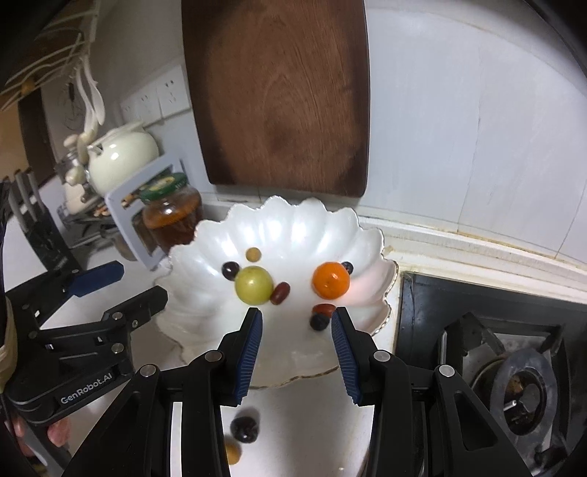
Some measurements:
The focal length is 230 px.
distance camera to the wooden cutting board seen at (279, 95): 0.234 m.
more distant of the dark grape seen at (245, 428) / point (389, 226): Point (389, 226).
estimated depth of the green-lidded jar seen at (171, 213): 0.286 m.
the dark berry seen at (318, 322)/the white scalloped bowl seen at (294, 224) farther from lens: The white scalloped bowl.
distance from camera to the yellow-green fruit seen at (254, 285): 0.258 m.
